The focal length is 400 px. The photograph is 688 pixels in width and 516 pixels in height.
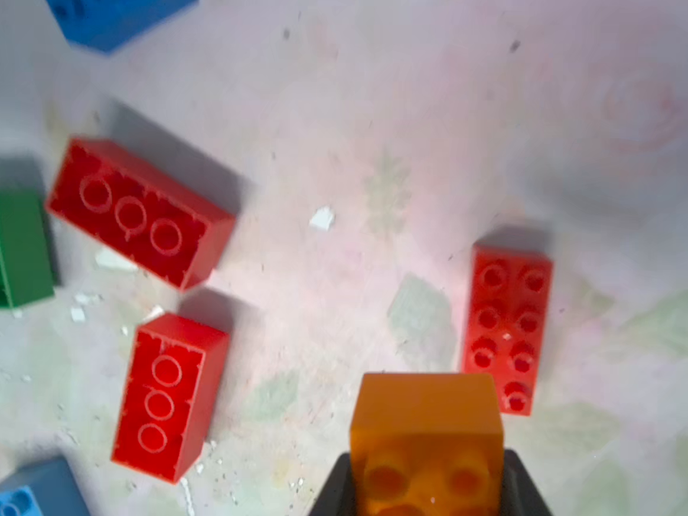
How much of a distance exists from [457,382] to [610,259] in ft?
0.372

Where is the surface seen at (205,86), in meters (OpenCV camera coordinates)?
(-0.057, -0.069, 0.182)

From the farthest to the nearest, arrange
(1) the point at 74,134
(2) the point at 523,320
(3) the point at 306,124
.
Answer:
(1) the point at 74,134, (3) the point at 306,124, (2) the point at 523,320

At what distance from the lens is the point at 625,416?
0.166m

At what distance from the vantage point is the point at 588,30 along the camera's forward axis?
140 mm

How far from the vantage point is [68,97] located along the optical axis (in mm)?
198

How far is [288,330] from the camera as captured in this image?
7.71 inches

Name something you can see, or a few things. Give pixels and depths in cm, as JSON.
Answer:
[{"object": "orange brick", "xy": [424, 412], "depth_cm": 8.2}]

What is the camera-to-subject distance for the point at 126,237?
17.9 centimetres

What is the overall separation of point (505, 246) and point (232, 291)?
126 mm

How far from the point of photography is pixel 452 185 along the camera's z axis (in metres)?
0.165

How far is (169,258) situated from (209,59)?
0.080 m

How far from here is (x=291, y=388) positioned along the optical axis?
20.2 centimetres

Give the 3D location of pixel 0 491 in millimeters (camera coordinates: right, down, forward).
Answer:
(-158, 102, 227)

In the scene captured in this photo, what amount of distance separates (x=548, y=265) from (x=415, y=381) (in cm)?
8.6

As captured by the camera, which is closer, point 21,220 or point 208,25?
point 208,25

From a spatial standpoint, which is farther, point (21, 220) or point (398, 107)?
point (21, 220)

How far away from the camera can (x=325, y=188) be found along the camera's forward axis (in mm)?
178
